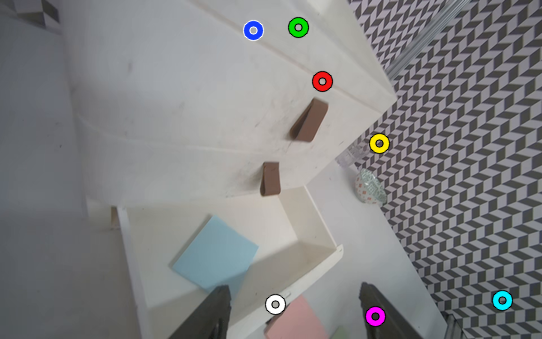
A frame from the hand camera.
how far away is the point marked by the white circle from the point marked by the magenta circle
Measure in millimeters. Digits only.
147

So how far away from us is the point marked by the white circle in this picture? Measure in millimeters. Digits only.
194

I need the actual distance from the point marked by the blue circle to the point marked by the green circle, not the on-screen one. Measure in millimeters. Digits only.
24

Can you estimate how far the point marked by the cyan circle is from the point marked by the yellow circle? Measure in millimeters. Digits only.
549

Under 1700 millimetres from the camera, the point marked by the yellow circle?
Yep

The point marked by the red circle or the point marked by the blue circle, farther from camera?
point marked by the red circle

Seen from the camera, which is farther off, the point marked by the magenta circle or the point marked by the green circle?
point marked by the green circle

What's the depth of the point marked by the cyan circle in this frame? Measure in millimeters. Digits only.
517

